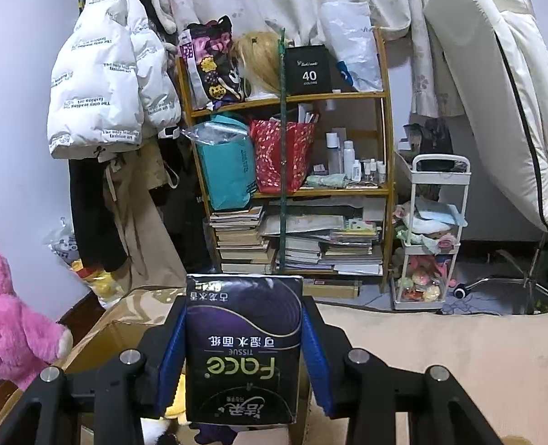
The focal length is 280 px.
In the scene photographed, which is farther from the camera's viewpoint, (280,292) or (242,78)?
(242,78)

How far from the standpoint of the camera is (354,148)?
42.38 inches

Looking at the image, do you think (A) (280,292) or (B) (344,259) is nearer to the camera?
(A) (280,292)

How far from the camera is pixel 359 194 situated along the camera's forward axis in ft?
3.066

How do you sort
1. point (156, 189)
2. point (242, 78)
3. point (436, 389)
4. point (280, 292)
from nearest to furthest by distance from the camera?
point (436, 389)
point (280, 292)
point (242, 78)
point (156, 189)

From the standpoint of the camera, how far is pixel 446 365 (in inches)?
11.69

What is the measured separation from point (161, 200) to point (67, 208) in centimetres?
44.7

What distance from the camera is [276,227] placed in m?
1.058

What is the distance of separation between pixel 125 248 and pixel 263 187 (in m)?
0.590

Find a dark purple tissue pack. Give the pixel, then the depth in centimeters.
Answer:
(243,352), 9.8 centimeters

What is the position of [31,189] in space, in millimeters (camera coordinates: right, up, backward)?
(-965, 144, -811)

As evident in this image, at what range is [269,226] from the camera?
106.0 centimetres

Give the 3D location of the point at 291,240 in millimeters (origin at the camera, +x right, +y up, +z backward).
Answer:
(66, -69, -1066)

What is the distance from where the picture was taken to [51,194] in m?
0.899

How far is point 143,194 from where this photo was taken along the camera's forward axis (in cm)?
96.7

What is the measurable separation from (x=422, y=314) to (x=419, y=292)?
59.5 centimetres

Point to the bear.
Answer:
(5, 320)

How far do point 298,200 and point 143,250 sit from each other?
0.646 metres

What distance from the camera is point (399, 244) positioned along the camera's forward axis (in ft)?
3.779
